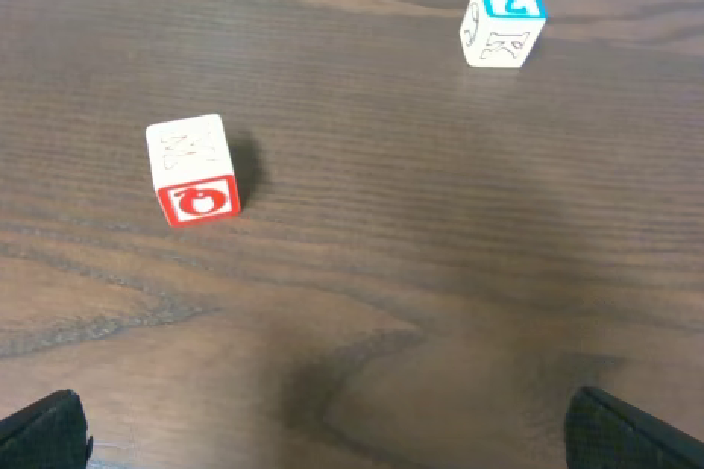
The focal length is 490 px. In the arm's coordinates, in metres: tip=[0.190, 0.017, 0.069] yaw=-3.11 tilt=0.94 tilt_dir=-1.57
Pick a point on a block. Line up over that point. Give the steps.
Block: pixel (502, 22)
Spot straight below the gripper: (308, 467)
Error right in the image ≈ 0.088 m
Error up in the image ≈ 0.191 m
Image right, in the arm's axes = (cos(yaw), sin(yaw)) = (cos(-3.11), sin(-3.11)) = (-1.000, -0.032)
Image up, in the arm's axes = (-sin(yaw), cos(yaw)) = (0.032, -1.000)
Move = error right · image right + error up · image up = 0.088 · (-1.000, -0.032) + 0.191 · (0.032, -1.000) = (-0.082, -0.194) m
New position = tip + move = (0.190, 0.017) + (-0.082, -0.194) = (0.108, -0.177) m
Length of the move = √((-0.082)² + (-0.194)²) = 0.211 m
Lined up already (within 0.02 m)? 0.211 ≥ 0.02, so no
